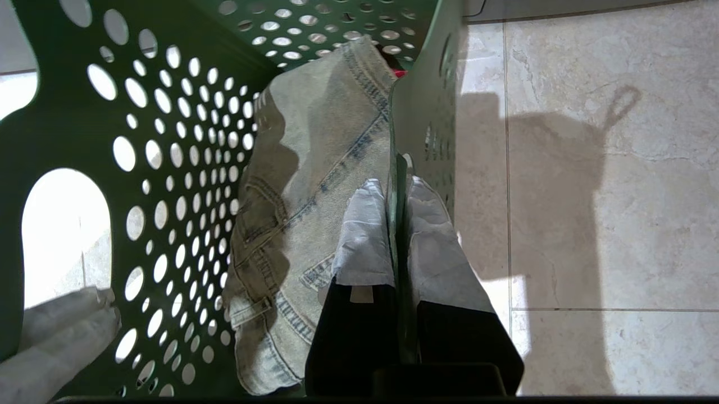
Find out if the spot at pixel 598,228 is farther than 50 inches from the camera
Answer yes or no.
no
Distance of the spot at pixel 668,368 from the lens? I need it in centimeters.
48.2 centimeters
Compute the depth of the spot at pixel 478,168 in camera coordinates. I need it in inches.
20.7 inches
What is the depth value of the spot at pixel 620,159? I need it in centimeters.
49.6 centimeters
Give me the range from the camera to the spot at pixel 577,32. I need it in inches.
19.8 inches
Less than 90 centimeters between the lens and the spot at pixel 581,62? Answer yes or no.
yes
